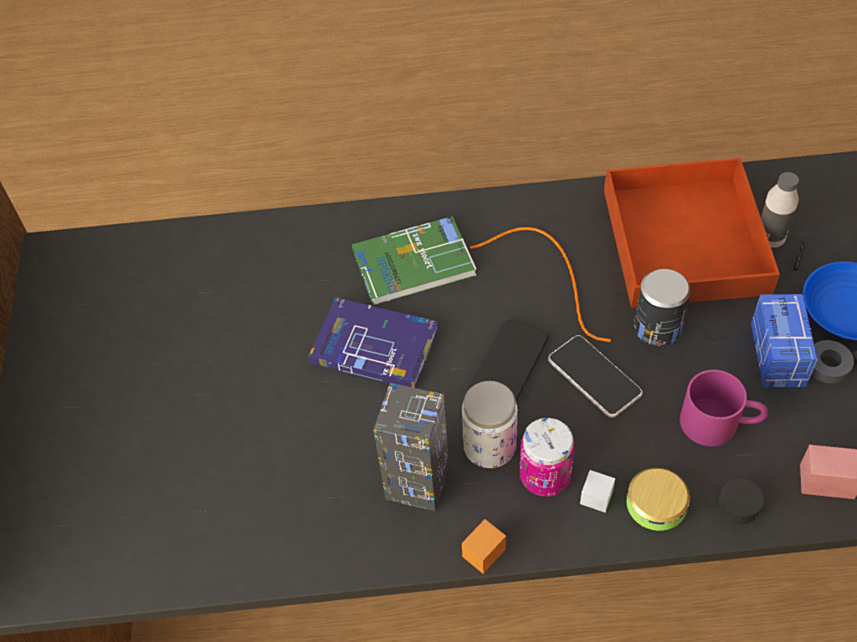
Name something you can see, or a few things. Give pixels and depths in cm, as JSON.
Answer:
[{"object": "can", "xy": [661, 307], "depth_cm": 165.3}, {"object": "box", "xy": [412, 445], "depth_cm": 144.9}]

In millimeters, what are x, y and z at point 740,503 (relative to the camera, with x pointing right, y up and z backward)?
(435, -255, -1548)

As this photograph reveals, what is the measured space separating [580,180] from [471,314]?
1.135 ft

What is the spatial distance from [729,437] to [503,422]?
352mm

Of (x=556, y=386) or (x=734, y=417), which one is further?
(x=556, y=386)

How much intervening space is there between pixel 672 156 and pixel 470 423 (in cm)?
176.1

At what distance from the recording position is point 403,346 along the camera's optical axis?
1.739m

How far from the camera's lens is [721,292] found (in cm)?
177.2

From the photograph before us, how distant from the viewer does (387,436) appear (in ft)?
4.750

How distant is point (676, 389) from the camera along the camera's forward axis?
1692mm

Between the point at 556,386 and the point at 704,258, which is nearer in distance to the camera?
the point at 556,386

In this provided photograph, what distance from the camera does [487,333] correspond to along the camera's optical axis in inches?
69.63

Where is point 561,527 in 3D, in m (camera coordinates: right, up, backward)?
(0.187, -0.293, -1.568)

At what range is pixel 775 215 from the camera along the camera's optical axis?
178.2 centimetres

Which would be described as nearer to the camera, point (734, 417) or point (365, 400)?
point (734, 417)

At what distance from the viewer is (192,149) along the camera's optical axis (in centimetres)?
318.8

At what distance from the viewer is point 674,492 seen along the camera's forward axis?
5.096 ft

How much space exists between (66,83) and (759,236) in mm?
2344
